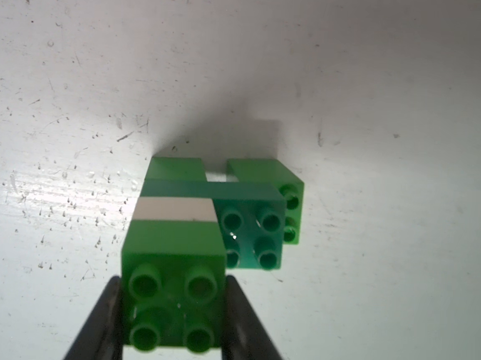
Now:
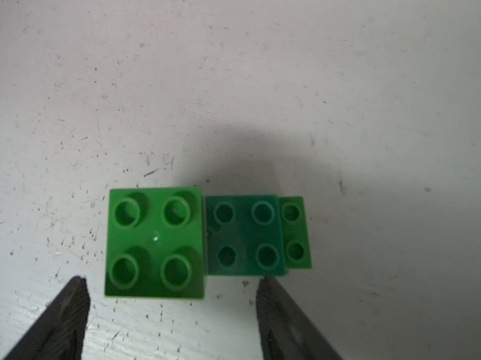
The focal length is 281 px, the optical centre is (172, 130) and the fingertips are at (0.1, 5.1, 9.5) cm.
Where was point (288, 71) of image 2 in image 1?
[281, 3]
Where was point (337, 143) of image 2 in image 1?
[323, 93]
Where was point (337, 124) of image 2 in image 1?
[326, 72]
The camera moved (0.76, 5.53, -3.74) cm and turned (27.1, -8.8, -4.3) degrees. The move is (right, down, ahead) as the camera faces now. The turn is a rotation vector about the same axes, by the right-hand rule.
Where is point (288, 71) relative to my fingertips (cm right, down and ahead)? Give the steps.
In image 1: (281, 3)
Lens distortion: small
With the camera's turn undone = (281, 3) rotated by (-27.1, 8.8, 4.3) degrees = (327, 150)
Parallax in y = 150 - 71 = 79 px
Pixels from centre = 150 - 130 = 20 px
Depth = (focal length * move down - pixels from centre * move ahead) / parallax = (281 * 5.53 - 20 * (-3.74)) / 79 = (1553.93 - (-74.8)) / 79 = 1628.73 / 79 = 20.6 cm
Right of the camera ≈ 8.5 cm
Down from the camera ≈ -4.0 cm
From the fingertips = (right, down, depth) - fingertips = (8.5, -4.0, 20.6) - (0.1, 5.1, 9.5) = (8.4, -9.1, 11.1) cm
Would the fingertips close on that exact spot? no
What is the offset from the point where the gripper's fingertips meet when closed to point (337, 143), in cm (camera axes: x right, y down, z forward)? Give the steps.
In image 1: (323, 93)
Lens distortion: small
With the camera's turn undone = (323, 93) rotated by (-27.1, 8.8, 4.3) degrees = (395, 250)
Parallax in y = 250 - 143 = 107 px
Pixels from centre = 250 - 130 = 120 px
Depth = (focal length * move down - pixels from centre * move ahead) / parallax = (281 * 5.53 - 120 * (-3.74)) / 107 = (1553.93 - (-448.8)) / 107 = 2002.73 / 107 = 18.7 cm
Right of the camera = (x - centre x) * depth / focal length = (337 - 172) * 18.7 / 281 = 11.0 cm
Down from the camera = (y - centre y) * depth / focal length = (143 - 130) * 18.7 / 281 = 0.9 cm
From the fingertips = (right, down, depth) - fingertips = (11.0, 0.9, 18.7) - (0.1, 5.1, 9.5) = (10.9, -4.2, 9.2) cm
Would the fingertips close on that exact spot? no
